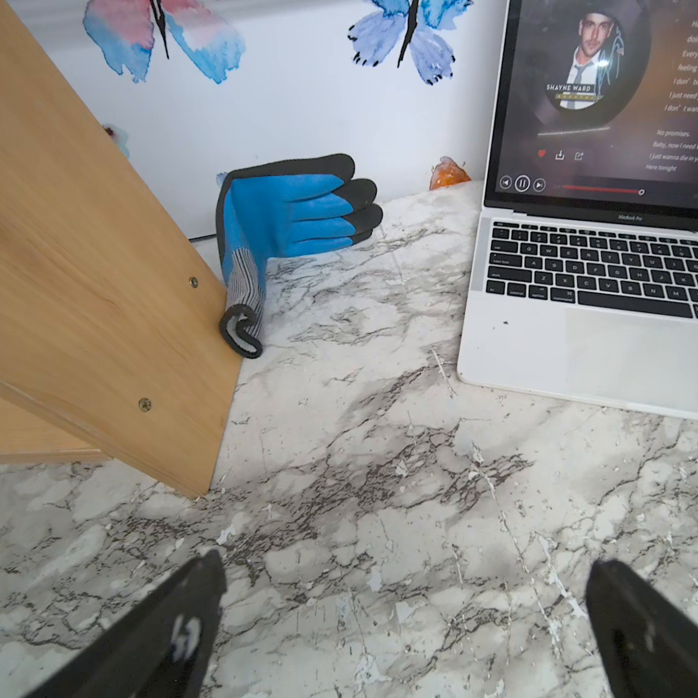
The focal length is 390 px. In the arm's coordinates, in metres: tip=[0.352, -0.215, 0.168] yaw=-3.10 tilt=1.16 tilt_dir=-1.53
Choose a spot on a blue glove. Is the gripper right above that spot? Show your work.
Blue glove: pixel (294, 207)
Spot straight below the gripper: (407, 645)
Error right in the picture ~ -0.099 m
Error up in the picture ~ 0.308 m
Picture right, in the arm's axes = (cos(yaw), sin(yaw)) = (cos(-3.10), sin(-3.10)) = (-0.999, -0.042)
Picture up, in the arm's axes = (-sin(yaw), cos(yaw)) = (0.042, -0.999)
Move = error right * picture right + error up * picture up = -0.099 * (-0.999, -0.042) + 0.308 * (0.042, -0.999) = (0.112, -0.304) m
New position = tip + move = (0.352, -0.215) + (0.112, -0.304) = (0.464, -0.519) m
Distance to move = sqrt(0.112**2 + (-0.304)**2) = 0.324 m
Lined up (within 0.02 m)? 0.324 >= 0.02, so no
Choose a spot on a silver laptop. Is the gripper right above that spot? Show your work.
Silver laptop: pixel (678, 114)
Spot straight below the gripper: (407, 645)
Error right in the picture ~ 0.244 m
Error up in the picture ~ 0.348 m
Picture right, in the arm's axes = (cos(yaw), sin(yaw)) = (cos(-3.10), sin(-3.10)) = (-0.999, -0.042)
Picture up, in the arm's axes = (-sin(yaw), cos(yaw)) = (0.042, -0.999)
Move = error right * picture right + error up * picture up = 0.244 * (-0.999, -0.042) + 0.348 * (0.042, -0.999) = (-0.229, -0.358) m
New position = tip + move = (0.352, -0.215) + (-0.229, -0.358) = (0.123, -0.573) m
Distance to move = sqrt((-0.229)**2 + (-0.358)**2) = 0.425 m
Lined up (within 0.02 m)? 0.425 >= 0.02, so no
